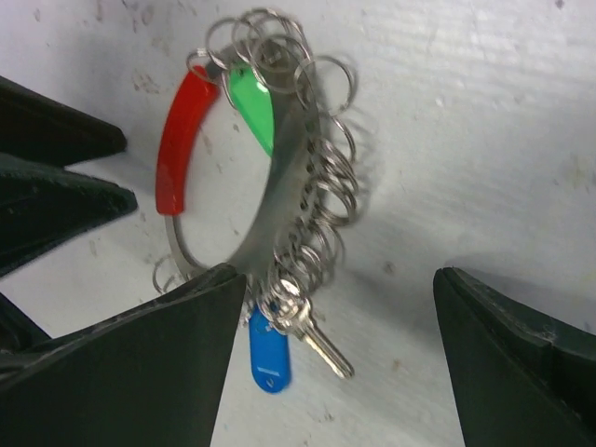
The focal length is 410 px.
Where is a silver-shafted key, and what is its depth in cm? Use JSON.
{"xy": [300, 326], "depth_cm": 19.2}
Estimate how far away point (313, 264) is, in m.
0.18
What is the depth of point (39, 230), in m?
0.16
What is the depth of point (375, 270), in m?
0.17
